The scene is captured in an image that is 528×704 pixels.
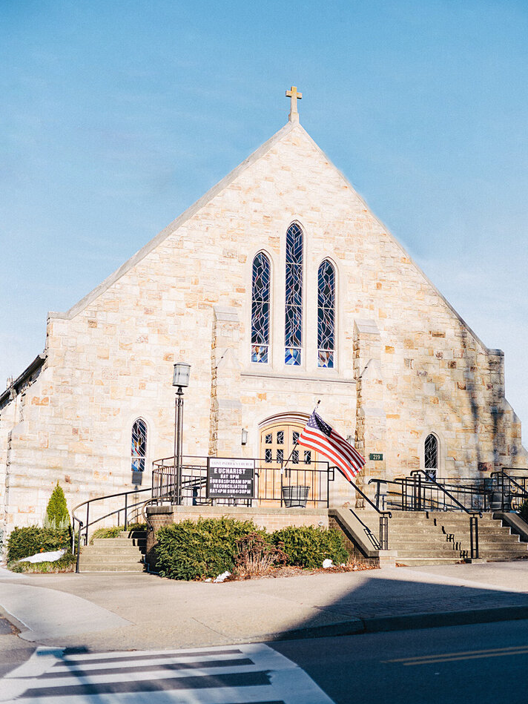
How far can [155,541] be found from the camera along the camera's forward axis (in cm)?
1835

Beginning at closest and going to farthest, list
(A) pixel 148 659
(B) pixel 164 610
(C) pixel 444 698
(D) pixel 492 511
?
1. (C) pixel 444 698
2. (A) pixel 148 659
3. (B) pixel 164 610
4. (D) pixel 492 511

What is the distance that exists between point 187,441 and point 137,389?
1.97 meters

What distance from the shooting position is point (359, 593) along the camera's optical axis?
40.7ft

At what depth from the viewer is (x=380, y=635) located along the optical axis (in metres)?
9.61

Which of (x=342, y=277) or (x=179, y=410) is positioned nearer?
(x=179, y=410)

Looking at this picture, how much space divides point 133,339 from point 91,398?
2.01 meters

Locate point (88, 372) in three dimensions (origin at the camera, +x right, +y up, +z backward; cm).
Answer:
(-469, -53, -2236)

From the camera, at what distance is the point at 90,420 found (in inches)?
872

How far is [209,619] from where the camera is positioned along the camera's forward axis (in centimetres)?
1047

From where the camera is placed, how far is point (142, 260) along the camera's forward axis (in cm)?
2352

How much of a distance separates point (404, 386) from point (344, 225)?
5.35 metres

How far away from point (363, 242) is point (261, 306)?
13.3 feet

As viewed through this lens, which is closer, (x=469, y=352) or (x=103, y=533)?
(x=103, y=533)

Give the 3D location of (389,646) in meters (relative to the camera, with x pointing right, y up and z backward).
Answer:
(1.32, -3.08, -8.73)

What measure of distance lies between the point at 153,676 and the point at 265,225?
62.0ft

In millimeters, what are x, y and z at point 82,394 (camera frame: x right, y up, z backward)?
(-4809, -1120, -22192)

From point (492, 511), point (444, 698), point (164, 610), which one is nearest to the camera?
point (444, 698)

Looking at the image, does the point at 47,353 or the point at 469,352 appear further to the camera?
the point at 469,352

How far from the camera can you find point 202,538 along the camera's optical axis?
16.4 metres

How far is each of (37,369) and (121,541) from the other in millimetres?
7489

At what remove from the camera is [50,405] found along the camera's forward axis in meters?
21.7

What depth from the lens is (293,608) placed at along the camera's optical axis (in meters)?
11.0
